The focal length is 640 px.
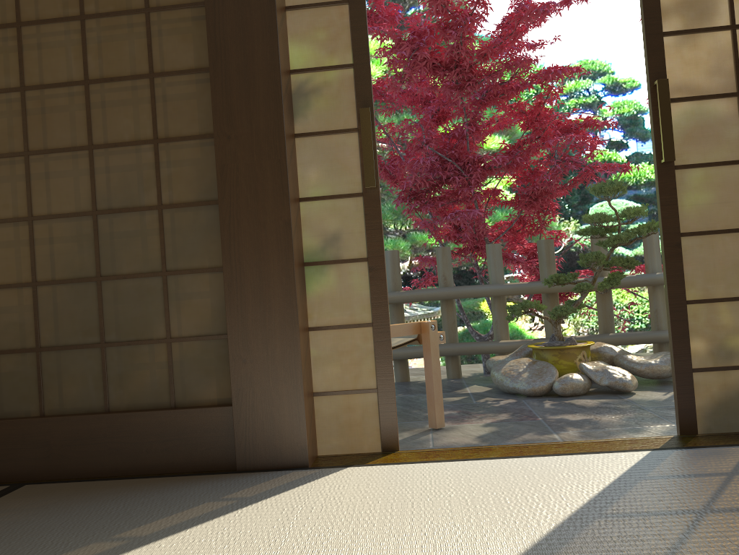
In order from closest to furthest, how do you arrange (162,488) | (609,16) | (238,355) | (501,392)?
(162,488), (238,355), (501,392), (609,16)

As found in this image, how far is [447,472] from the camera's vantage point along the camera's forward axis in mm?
2051

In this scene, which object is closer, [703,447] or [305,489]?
[305,489]

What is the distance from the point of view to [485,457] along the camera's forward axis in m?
2.23

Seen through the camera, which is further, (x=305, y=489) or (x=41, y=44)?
(x=41, y=44)

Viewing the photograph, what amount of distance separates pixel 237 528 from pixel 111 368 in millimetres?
1009

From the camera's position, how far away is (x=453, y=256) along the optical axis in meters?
5.78

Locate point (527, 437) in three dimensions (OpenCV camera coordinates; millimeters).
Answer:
(712, 722, 2889)

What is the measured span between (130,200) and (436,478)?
1.50 m

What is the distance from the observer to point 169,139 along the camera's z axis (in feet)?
7.88

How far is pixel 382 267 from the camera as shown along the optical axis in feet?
7.99

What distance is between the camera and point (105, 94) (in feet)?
7.98

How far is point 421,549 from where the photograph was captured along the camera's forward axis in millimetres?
1454

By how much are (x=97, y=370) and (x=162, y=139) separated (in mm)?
902

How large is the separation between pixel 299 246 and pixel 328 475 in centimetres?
83

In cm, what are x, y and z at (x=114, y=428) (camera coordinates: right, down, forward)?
(-94, 56, 235)

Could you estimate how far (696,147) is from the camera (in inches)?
93.2

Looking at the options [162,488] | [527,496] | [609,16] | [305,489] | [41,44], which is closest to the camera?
[527,496]

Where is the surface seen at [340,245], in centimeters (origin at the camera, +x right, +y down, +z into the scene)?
(-11, -12, 246)

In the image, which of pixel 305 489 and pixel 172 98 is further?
pixel 172 98

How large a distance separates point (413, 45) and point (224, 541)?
3928 millimetres

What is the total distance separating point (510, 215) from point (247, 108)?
374 cm

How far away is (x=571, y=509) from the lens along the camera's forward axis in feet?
5.36
